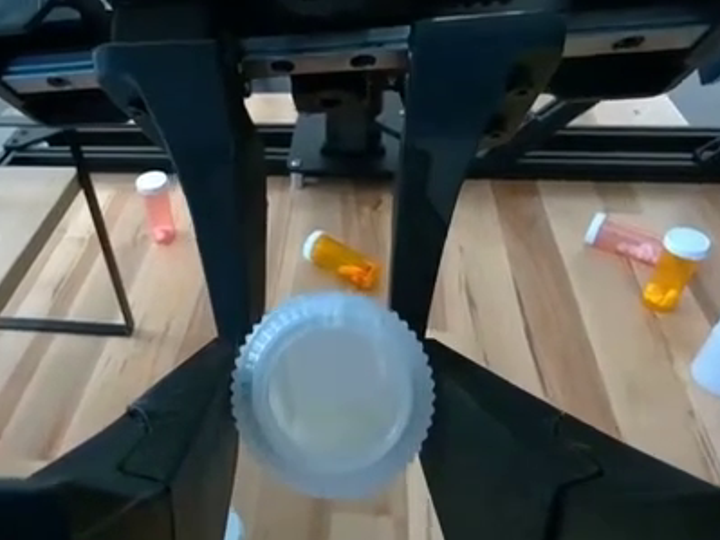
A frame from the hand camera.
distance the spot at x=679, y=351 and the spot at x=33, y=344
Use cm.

Around 47.7 cm.

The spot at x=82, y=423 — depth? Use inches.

About 14.8 in from the camera.

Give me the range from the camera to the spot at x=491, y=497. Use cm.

It's roughly 7.7 cm from the lens.

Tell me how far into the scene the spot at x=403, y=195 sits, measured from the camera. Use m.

The camera is 0.138 m from the spot at x=403, y=195.

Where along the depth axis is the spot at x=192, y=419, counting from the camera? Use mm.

70 mm.

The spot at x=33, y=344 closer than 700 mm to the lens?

yes

